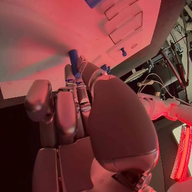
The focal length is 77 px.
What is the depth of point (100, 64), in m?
0.248
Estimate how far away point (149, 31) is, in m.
0.176
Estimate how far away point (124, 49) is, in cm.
21.9
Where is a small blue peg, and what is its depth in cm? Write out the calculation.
Position in the image: (73, 58)
Edges: (72, 49), (78, 77)
Span in pixels = √((78 - 72)² + (77 - 49)²) = 29 px
True span ≈ 4.5 cm
Depth = focal length × true span / span in pixels = 77 × 4.5 / 29 = 11.9 cm
